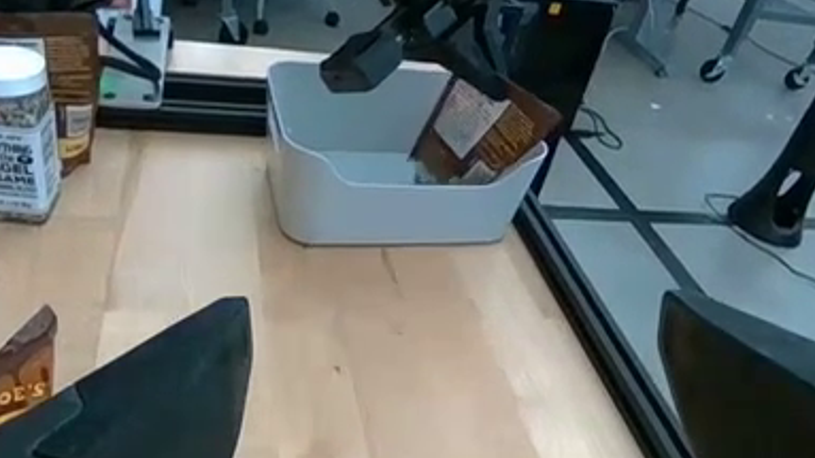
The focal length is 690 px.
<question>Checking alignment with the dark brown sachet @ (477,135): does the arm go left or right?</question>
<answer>right</answer>
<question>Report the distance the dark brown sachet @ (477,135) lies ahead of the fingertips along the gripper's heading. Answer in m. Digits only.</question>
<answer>0.411</answer>
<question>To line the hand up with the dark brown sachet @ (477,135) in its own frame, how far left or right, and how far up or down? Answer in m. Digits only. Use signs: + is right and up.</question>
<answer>0.058, -0.077</answer>
